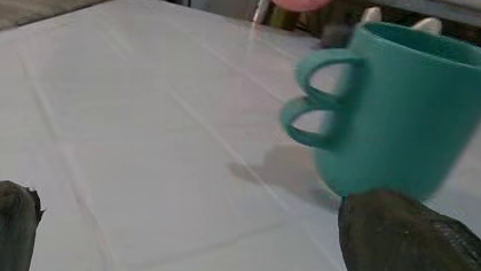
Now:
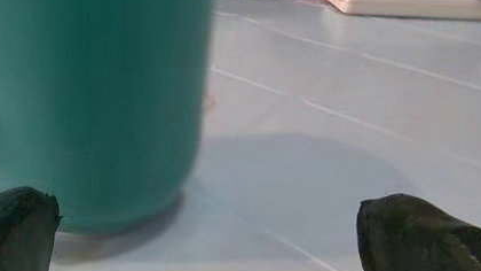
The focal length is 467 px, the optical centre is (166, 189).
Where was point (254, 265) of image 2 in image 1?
hidden
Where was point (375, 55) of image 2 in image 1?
out of view
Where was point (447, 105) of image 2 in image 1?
out of view
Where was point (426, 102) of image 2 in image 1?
out of view
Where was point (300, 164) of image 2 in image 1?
out of view
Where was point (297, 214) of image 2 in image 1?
out of view
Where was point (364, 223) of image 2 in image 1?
on the gripper
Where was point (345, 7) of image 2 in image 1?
out of view
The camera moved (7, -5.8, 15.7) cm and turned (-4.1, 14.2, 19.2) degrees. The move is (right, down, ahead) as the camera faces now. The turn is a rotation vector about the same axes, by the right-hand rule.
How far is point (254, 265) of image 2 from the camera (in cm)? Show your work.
In image 1: hidden, so can't triangulate
Depth ≈ 14.0 cm
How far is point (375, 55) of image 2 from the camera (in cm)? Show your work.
In image 1: out of view, so can't triangulate
Depth ≈ 31.9 cm
